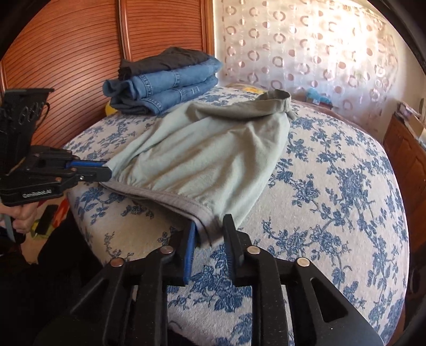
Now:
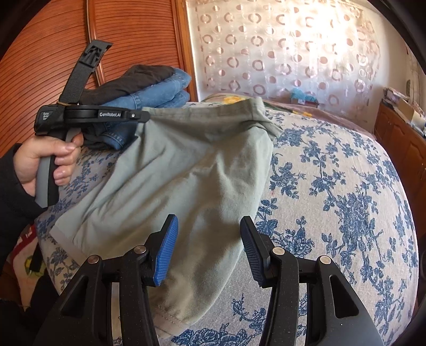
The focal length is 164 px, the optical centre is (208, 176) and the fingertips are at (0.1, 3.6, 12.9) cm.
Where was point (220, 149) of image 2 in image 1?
[250, 120]
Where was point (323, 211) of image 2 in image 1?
[326, 173]
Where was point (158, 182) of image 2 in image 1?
[200, 137]
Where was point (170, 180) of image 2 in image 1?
[210, 136]
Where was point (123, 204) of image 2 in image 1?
[169, 148]
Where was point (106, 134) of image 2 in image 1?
[146, 99]
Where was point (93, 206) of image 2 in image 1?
[139, 151]
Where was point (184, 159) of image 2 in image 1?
[221, 124]
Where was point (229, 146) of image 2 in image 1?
[257, 119]
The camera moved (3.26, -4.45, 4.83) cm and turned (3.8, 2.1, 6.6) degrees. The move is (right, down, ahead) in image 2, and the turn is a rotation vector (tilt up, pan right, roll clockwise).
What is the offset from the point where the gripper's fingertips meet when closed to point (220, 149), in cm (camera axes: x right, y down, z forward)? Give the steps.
In image 1: (250, 120)
Lens distortion: too large to triangulate
Depth by eye ≈ 19.2 cm
Right of the camera = (x - centre x) × depth / focal length = (220 - 208) × 19.2 / 164 = 1.4 cm
Down from the camera = (y - centre y) × depth / focal length = (149 - 176) × 19.2 / 164 = -3.2 cm
Offset = (right, down, depth) - fingertips = (1.4, -3.2, 19.2) - (0.1, 3.6, 12.9) = (1.3, -6.8, 6.3) cm
Would the fingertips close on that exact spot? no
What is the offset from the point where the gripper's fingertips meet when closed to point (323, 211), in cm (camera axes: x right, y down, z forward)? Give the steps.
In image 1: (326, 173)
Lens distortion: too large to triangulate
Depth by eye ≈ 13.6 cm
Right of the camera ≈ 11.8 cm
Down from the camera ≈ 3.6 cm
Offset = (right, down, depth) - fingertips = (11.8, 3.6, 13.6) - (0.1, 3.6, 12.9) = (11.7, 0.0, 0.7) cm
Would the fingertips close on that exact spot? no
